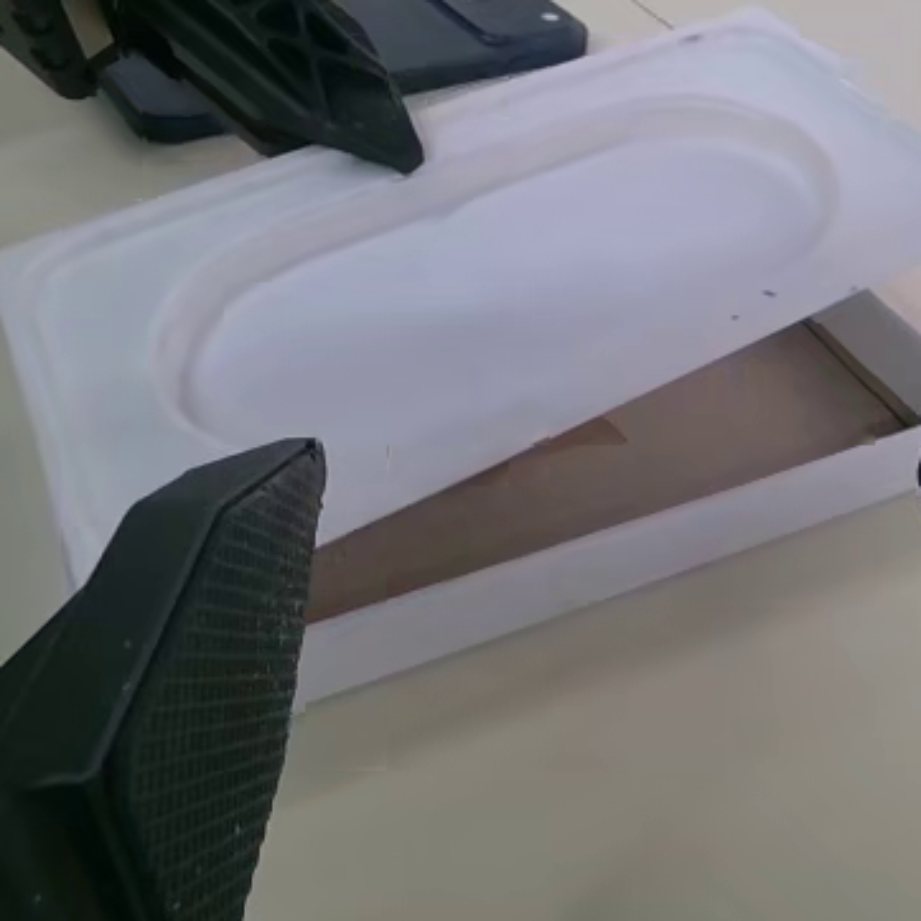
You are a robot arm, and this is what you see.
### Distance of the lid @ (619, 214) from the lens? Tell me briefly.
19.7 cm.

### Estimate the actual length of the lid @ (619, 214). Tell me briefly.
Somewhere around 18.0 cm.

